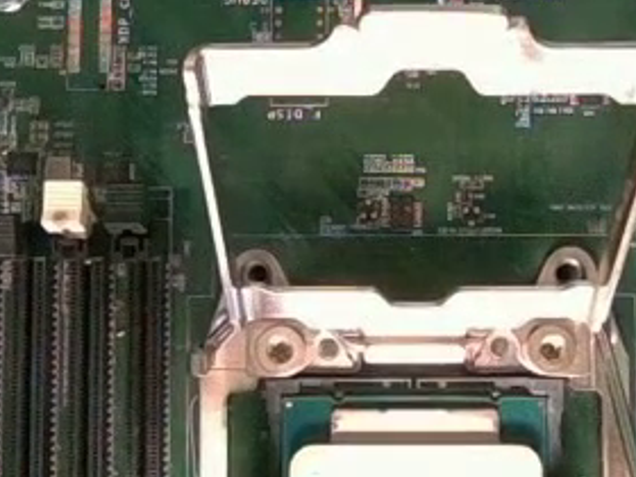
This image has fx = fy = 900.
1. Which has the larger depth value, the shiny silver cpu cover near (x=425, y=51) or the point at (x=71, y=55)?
point at (x=71, y=55)
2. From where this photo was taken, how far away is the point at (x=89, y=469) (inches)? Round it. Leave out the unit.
6
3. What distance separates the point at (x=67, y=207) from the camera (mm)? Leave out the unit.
147
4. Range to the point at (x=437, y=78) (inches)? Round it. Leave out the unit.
6
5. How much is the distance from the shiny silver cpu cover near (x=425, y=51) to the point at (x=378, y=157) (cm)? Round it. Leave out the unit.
6
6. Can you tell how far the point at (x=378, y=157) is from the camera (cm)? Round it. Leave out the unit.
16
